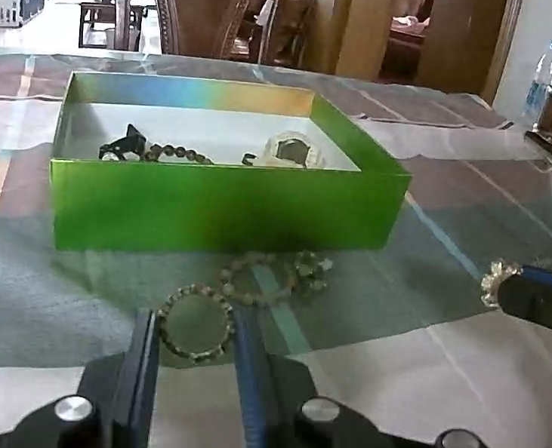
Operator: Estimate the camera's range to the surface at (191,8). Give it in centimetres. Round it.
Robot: about 106 centimetres
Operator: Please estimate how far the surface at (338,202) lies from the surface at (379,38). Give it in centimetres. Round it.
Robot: about 231 centimetres
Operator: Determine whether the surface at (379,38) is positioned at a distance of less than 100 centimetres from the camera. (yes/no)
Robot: no
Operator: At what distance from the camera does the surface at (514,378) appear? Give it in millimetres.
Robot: about 304 millimetres
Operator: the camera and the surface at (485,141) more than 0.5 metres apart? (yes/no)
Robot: yes
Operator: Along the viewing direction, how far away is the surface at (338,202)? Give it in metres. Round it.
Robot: about 0.36 metres
